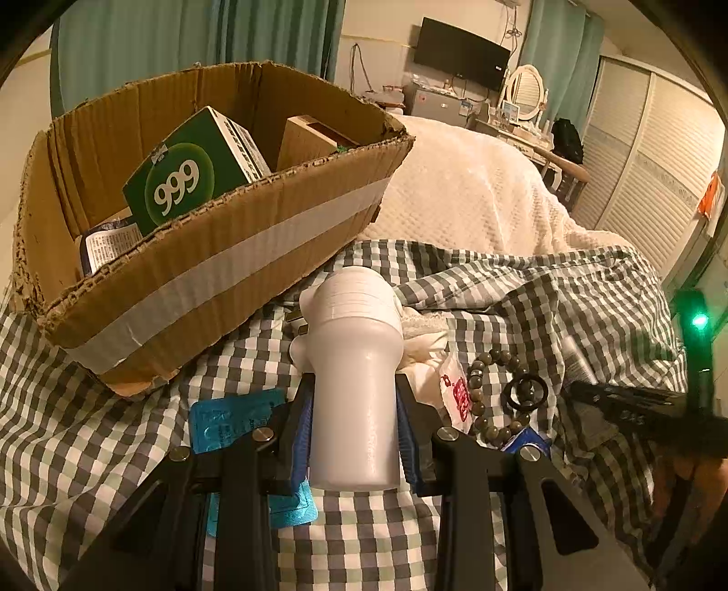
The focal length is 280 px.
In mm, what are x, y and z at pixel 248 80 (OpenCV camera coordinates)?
(-122, -266, 224)

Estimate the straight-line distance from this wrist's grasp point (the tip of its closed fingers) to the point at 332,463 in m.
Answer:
0.051

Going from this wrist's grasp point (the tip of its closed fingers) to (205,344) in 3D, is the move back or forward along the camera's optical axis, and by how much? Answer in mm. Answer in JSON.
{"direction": "forward", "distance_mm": 27}

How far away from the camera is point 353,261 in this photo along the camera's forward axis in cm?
28.5

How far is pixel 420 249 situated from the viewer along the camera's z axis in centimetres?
29.5

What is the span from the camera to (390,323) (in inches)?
4.37

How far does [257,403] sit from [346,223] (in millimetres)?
149

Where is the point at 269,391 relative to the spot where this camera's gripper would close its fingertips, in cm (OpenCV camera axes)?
(-5.7, 2.0, 4.8)

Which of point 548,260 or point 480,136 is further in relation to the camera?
point 480,136

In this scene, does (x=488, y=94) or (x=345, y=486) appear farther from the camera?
(x=488, y=94)

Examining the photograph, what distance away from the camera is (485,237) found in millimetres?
341

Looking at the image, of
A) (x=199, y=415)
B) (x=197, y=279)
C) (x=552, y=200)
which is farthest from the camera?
(x=552, y=200)

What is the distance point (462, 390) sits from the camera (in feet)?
0.610

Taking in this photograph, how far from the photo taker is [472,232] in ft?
1.119

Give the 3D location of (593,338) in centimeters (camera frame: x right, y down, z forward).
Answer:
(26.0, 3.0, 22.0)

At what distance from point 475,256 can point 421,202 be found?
0.365 feet

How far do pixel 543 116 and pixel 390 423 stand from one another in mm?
2714

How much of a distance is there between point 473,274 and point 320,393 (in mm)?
213

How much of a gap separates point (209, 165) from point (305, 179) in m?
0.067

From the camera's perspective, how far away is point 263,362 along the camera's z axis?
0.660ft

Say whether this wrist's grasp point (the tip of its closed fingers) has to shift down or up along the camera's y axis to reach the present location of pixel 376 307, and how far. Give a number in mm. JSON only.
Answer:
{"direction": "up", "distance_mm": 36}

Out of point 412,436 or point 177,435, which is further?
point 177,435

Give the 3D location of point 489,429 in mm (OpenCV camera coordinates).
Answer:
(107, 94, 189)

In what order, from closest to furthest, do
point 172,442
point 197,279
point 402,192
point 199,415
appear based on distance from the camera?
point 197,279 < point 172,442 < point 199,415 < point 402,192

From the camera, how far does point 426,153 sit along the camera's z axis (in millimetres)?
392

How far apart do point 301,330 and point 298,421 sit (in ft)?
0.453

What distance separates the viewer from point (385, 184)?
0.222m
